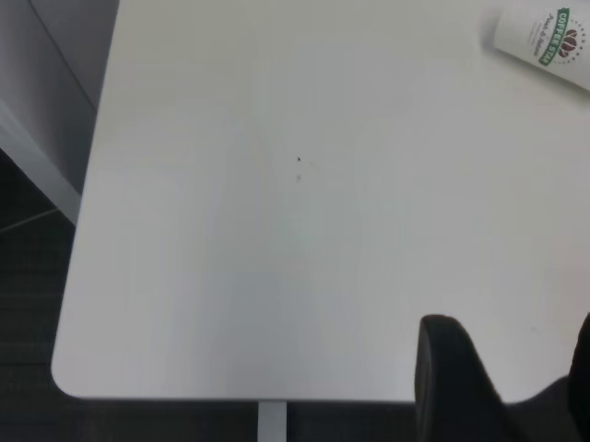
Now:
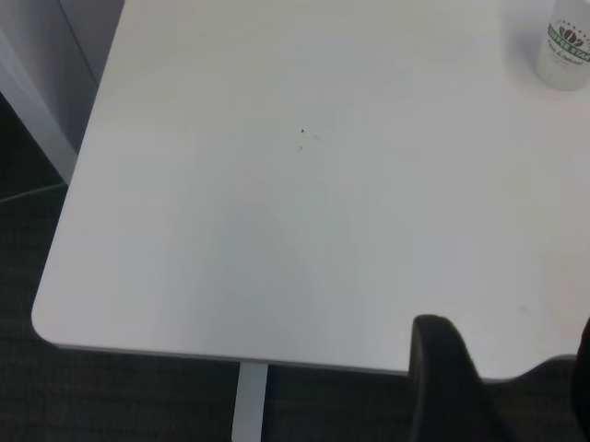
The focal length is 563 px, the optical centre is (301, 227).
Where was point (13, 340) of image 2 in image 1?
[35, 365]
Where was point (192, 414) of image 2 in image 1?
[216, 426]
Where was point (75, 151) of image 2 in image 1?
[77, 193]
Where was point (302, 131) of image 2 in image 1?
[299, 159]
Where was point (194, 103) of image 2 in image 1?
[192, 139]
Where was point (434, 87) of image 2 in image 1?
[430, 103]
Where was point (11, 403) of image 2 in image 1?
[39, 428]
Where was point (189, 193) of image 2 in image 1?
[194, 232]
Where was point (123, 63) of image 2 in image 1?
[117, 104]
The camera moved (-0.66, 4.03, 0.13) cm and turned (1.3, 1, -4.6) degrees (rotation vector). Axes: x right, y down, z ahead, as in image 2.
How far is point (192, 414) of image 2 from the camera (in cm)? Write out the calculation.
In image 1: (216, 426)
Lens distortion: small
Corrected for the turn = (216, 426) rotated by (-1.3, -1, 4.6) degrees = (189, 433)
Parallax in y = 433 - 414 = 19 px
Pixels from centre = 433 - 227 = 206 px
Depth = (focal length * move down - pixels from centre * move ahead) / parallax = (563 * 4.03 - 206 * 0.13) / 19 = (2268.89 - 26.78) / 19 = 2242.11 / 19 = 118.0 cm
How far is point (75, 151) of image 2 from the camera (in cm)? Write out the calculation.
In image 1: (77, 193)
Lens distortion: small
Corrected for the turn = (77, 193) rotated by (-1.3, -1, 4.6) degrees = (69, 187)
Parallax in y = 187 - 151 = 36 px
Pixels from centre = 187 - 227 = -40 px
Depth = (focal length * move down - pixels from centre * move ahead) / parallax = (563 * 4.03 - (-40) * 0.13) / 36 = (2268.89 - (-5.2)) / 36 = 2274.09 / 36 = 63.2 cm
